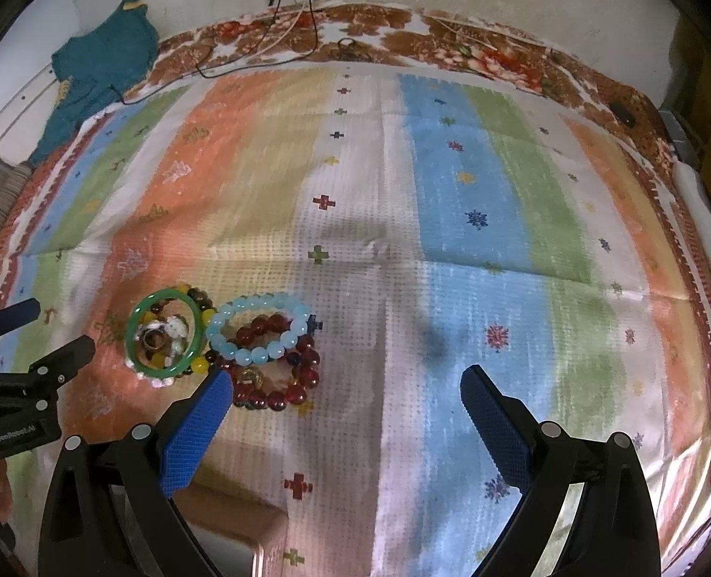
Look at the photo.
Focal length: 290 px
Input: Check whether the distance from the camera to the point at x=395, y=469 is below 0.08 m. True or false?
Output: false
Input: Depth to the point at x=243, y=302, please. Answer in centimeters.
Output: Roughly 20.6 cm from the viewpoint.
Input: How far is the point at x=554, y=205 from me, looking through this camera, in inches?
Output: 10.7 in or so.
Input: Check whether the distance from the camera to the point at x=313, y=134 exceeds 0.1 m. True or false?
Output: true
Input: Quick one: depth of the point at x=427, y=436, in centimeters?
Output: Estimated at 17.2 cm.
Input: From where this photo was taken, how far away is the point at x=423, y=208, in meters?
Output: The depth is 0.253 m.
